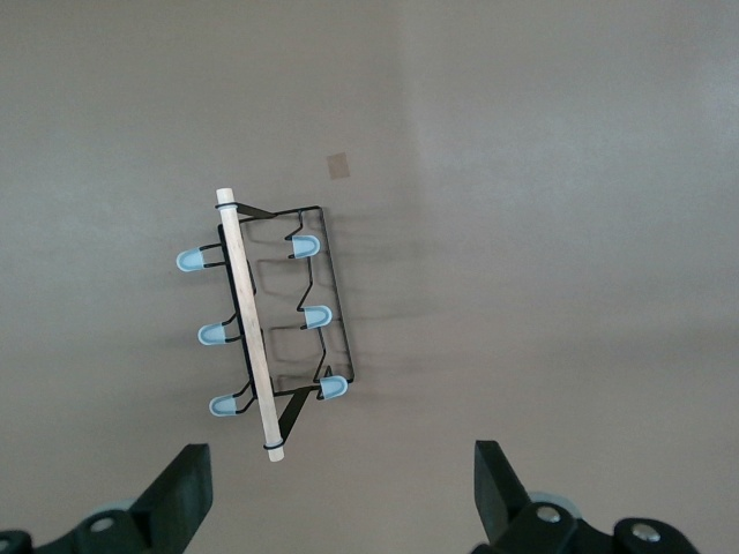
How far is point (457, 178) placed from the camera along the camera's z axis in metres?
0.55

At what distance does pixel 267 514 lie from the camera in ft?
1.95

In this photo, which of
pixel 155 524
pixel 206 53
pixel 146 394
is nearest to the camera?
pixel 155 524

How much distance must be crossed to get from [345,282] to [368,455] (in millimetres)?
231

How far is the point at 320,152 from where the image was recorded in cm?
55.2

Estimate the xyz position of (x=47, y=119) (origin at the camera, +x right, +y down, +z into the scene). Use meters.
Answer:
(-0.403, -0.201, 0.549)

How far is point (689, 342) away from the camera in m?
0.57

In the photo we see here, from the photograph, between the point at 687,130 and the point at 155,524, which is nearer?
the point at 155,524

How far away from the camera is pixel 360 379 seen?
1.897 feet

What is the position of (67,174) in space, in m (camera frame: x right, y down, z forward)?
(-0.383, -0.134, 0.555)

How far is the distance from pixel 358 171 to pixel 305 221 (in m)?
0.09

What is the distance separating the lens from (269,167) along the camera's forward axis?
55.4 cm

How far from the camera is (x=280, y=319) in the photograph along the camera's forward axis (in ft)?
1.88

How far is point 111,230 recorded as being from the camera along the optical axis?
1.843 ft

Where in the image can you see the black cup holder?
(244, 344)

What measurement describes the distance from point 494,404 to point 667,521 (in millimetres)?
286

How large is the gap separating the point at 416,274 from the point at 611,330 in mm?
262
